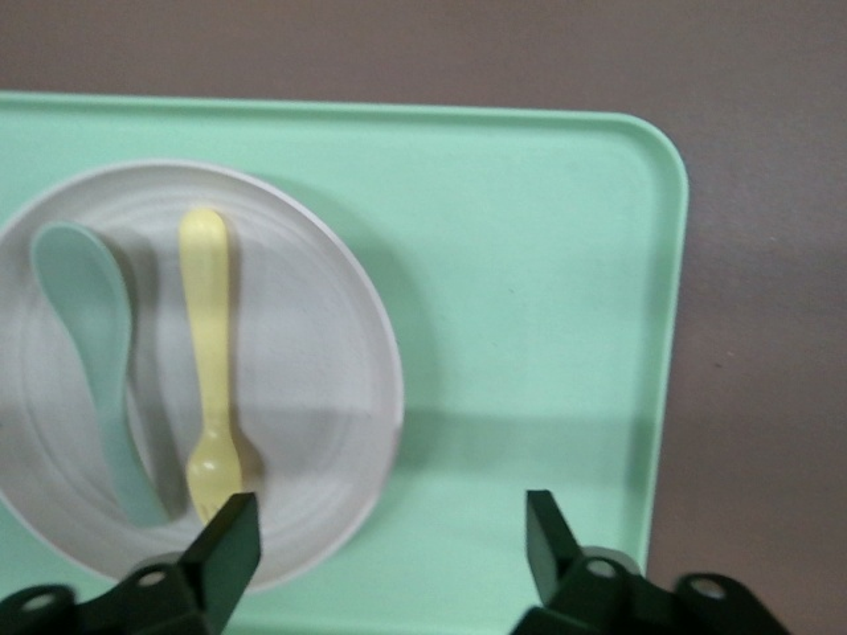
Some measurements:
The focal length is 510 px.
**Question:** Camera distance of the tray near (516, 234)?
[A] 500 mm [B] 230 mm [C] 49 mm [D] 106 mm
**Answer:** B

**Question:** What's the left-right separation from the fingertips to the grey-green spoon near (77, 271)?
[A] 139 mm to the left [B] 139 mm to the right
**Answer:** A

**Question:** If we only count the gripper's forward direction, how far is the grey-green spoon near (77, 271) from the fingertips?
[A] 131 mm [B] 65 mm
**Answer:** B

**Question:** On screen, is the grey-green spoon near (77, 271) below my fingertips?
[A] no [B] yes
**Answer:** A

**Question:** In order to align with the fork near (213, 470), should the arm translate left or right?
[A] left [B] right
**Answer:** A

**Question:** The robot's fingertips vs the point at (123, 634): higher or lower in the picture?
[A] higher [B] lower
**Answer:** A

